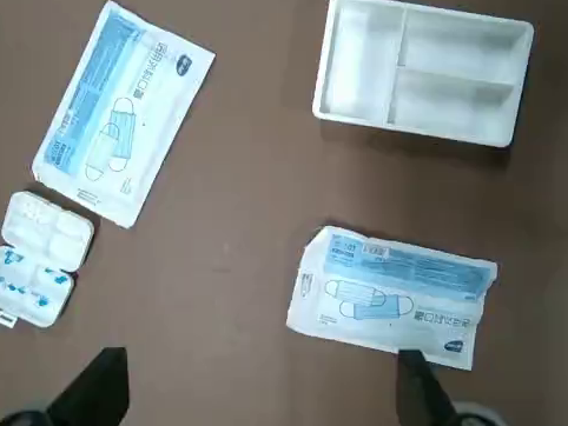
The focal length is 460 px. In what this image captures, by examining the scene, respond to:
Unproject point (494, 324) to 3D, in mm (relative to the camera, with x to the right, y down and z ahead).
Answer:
(271, 144, 585)

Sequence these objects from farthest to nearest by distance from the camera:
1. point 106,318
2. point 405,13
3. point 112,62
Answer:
point 106,318, point 112,62, point 405,13

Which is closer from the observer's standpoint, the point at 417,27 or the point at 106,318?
the point at 417,27

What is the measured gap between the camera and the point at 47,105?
0.579 m

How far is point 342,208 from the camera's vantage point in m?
0.577

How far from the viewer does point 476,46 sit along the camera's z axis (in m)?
0.546

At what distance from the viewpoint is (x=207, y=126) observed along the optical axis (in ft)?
1.880

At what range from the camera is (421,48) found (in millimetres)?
549

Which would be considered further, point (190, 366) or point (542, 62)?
point (190, 366)

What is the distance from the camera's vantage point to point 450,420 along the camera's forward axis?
0.100 meters

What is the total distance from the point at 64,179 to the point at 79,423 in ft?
1.741

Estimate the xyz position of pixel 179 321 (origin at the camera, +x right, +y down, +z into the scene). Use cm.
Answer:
(-13.7, 14.3, 60.5)

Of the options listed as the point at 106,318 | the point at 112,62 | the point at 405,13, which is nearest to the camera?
the point at 405,13

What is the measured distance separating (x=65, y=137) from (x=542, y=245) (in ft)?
2.017

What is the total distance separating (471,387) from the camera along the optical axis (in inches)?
23.46

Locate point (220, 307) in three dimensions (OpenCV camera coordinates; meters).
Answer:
(-0.082, 0.124, 0.600)

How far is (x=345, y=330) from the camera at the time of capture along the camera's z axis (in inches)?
22.97

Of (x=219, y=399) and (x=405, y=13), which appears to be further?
(x=219, y=399)

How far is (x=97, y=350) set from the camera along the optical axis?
0.615m

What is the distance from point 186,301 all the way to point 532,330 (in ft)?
1.472

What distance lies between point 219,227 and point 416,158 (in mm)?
263

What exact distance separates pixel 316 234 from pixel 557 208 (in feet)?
0.997

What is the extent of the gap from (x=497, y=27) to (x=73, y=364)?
0.685 metres
